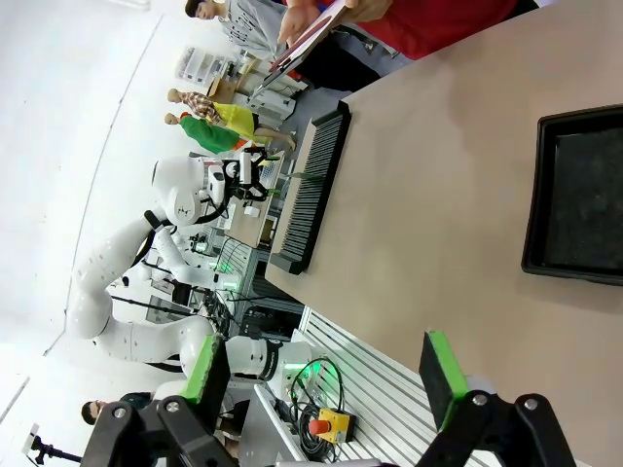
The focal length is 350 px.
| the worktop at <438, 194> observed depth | 0.541 meters |
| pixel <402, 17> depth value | 0.621 meters |
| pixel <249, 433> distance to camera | 1.178 meters |
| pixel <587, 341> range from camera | 0.266 meters |
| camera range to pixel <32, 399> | 2.640 meters |
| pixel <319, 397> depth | 0.944 meters |
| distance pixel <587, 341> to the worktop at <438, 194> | 0.336 meters |
